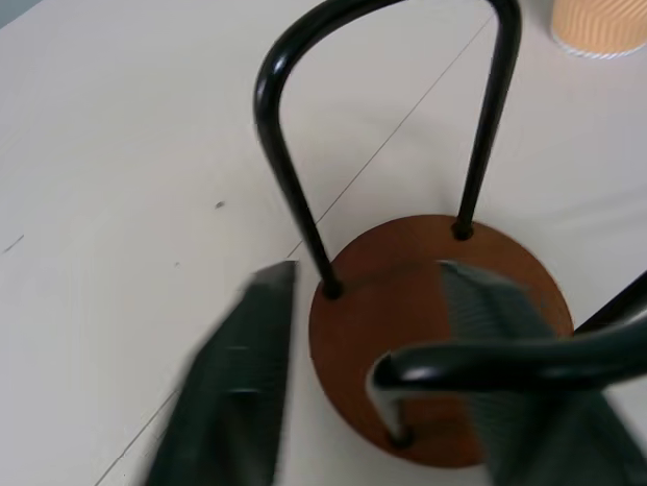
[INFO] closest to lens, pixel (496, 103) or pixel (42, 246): Pixel (496, 103)
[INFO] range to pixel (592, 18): 22.0 centimetres
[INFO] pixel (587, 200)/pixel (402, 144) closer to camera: Pixel (587, 200)
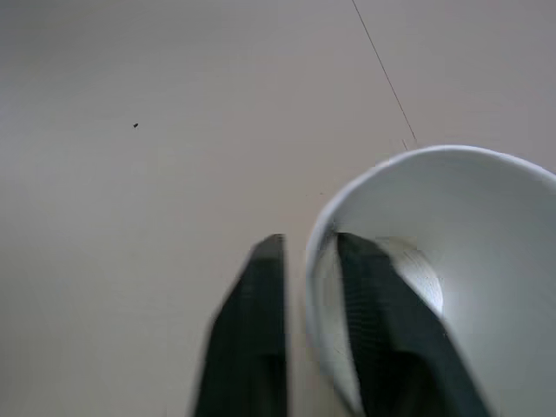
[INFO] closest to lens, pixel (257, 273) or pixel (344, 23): Pixel (257, 273)
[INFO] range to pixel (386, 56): 22.9 centimetres
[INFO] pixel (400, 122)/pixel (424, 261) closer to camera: Pixel (424, 261)
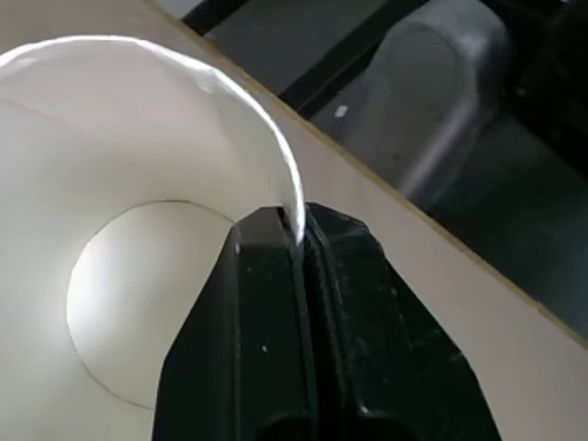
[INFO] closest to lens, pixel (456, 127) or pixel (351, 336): Pixel (351, 336)
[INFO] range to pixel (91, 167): 13.1 centimetres
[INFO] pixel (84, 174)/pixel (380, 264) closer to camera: Pixel (380, 264)
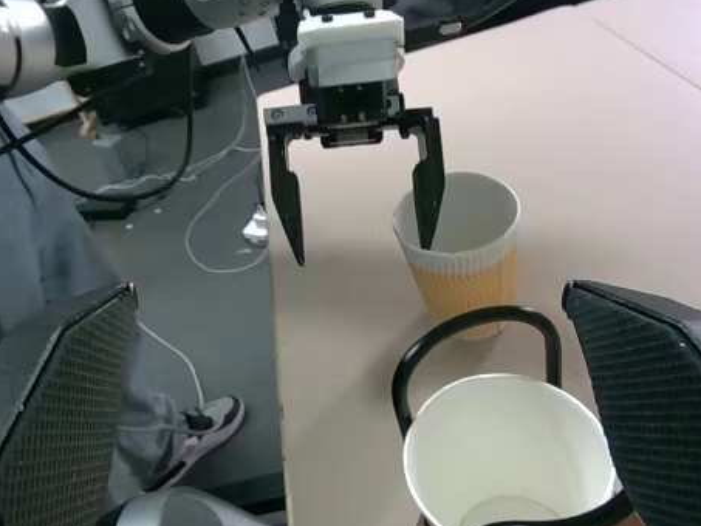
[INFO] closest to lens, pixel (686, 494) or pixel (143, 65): Pixel (686, 494)
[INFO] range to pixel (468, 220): 39.6 centimetres
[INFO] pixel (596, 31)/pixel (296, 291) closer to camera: Pixel (296, 291)
